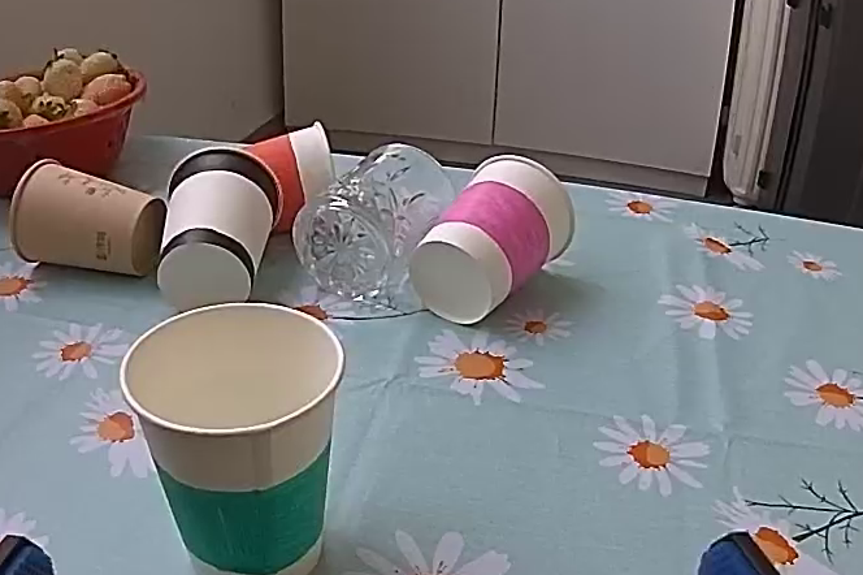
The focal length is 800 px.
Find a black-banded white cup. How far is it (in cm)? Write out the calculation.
Location: (224, 191)
Edge pixels: (165, 223), (268, 237)
Apparent span = √((268 - 165)² + (237 - 223)²) = 104 px
Actual span ≈ 6.1 cm
Distance from the camera = focal length · actual span / apparent span = 800 · 6.1 / 104 = 46.9 cm
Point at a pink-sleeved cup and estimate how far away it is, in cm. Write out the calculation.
Location: (512, 221)
Edge pixels: (449, 207), (532, 274)
Apparent span = √((532 - 449)² + (274 - 207)²) = 107 px
Actual span ≈ 6.0 cm
Distance from the camera = focal length · actual span / apparent span = 800 · 6.0 / 107 = 44.9 cm
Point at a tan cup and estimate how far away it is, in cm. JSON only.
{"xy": [72, 216], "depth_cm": 47.1}
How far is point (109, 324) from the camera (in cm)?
45.2
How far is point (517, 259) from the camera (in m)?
0.44
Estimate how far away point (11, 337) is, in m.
0.44
